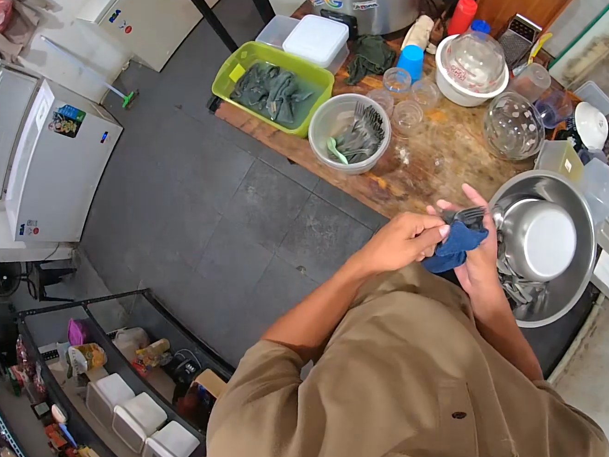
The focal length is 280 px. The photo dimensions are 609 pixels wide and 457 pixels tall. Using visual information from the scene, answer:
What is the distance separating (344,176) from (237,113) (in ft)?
1.268

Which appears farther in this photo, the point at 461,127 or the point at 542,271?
the point at 461,127

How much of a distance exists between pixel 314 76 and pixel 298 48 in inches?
3.66

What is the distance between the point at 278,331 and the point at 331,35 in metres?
0.695

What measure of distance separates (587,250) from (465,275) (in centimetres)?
49.6

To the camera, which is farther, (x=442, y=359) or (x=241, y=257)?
(x=241, y=257)

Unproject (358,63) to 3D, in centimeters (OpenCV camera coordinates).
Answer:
(13.9, -47.5, 70.7)

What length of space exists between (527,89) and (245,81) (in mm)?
808

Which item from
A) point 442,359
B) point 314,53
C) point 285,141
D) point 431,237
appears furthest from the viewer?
point 285,141

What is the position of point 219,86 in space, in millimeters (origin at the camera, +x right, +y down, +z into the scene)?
(-263, -404, 727)

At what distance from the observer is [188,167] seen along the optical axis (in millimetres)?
1665

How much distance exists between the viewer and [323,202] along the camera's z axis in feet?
4.896

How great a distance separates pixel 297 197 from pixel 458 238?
1196mm

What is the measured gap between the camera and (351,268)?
15.67 inches

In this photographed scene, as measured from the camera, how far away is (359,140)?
2.141ft

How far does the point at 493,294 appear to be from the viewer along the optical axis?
357 millimetres

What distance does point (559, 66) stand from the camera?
0.493 metres

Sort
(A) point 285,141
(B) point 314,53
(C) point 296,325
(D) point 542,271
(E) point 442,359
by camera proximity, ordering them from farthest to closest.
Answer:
(A) point 285,141 > (B) point 314,53 > (D) point 542,271 > (C) point 296,325 > (E) point 442,359

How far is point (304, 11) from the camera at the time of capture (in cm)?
76.5

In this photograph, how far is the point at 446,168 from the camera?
0.665m

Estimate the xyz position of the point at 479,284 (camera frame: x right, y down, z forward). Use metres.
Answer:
(0.266, 0.092, 0.370)

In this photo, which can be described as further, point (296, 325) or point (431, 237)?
point (296, 325)

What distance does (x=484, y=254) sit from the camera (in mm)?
355
